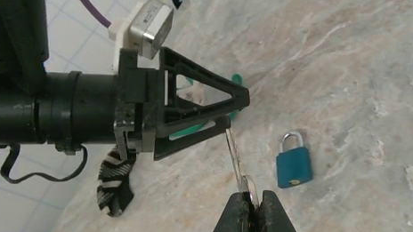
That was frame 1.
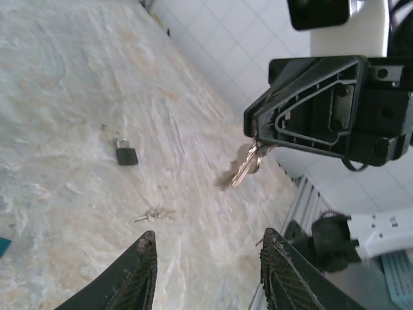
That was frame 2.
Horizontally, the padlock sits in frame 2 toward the left.
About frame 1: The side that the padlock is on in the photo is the right.
